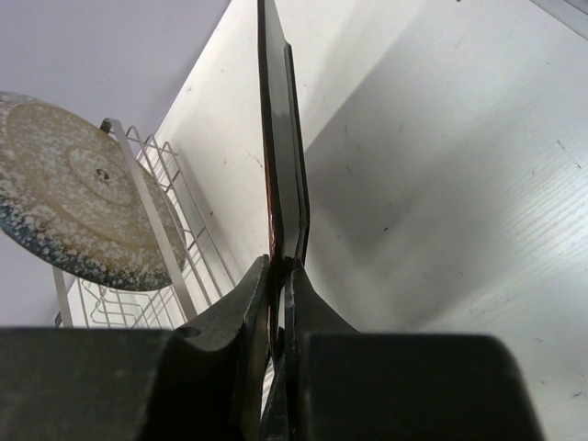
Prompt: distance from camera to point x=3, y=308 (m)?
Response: 0.821 metres

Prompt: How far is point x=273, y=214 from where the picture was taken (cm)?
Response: 13.9 centimetres

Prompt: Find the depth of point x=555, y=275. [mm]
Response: 241 millimetres

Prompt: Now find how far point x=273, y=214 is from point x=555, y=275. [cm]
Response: 21.5 centimetres

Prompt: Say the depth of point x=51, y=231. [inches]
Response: 11.6 inches

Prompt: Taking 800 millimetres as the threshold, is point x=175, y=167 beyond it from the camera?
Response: No

